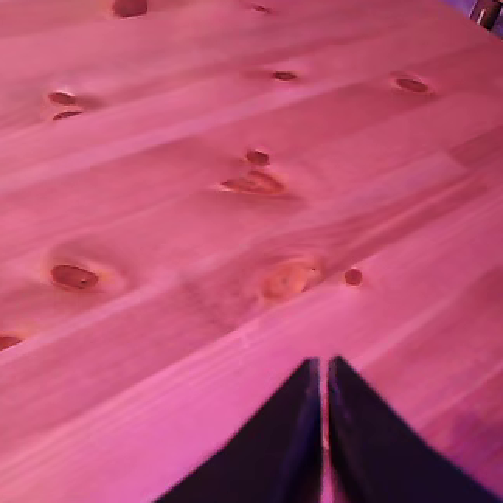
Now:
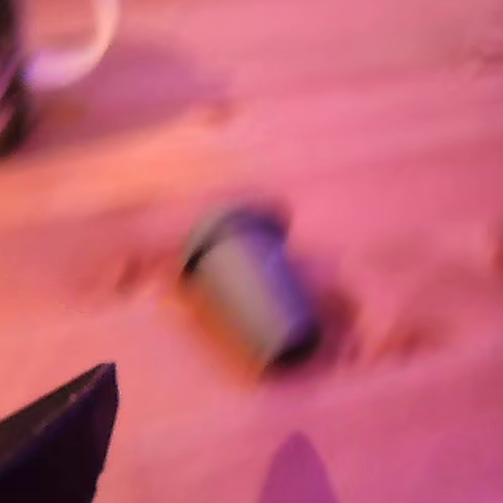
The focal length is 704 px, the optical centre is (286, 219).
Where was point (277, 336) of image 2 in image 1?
out of view
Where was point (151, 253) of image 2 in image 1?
out of view
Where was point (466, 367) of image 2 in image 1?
[23, 356]
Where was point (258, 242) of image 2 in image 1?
out of view
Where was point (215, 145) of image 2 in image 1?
out of view
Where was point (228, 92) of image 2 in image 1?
out of view
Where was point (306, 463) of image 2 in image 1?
out of view
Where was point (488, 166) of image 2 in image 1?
[56, 200]
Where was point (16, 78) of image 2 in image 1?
out of view
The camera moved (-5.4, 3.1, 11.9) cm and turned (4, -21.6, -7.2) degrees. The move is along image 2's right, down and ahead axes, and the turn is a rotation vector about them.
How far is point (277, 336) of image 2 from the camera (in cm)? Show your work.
Match in image 1: out of view, so can't triangulate
Estimated depth ~ 18.0 cm
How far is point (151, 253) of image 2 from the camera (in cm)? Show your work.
Match in image 1: out of view, so can't triangulate
Estimated depth ~ 22.6 cm
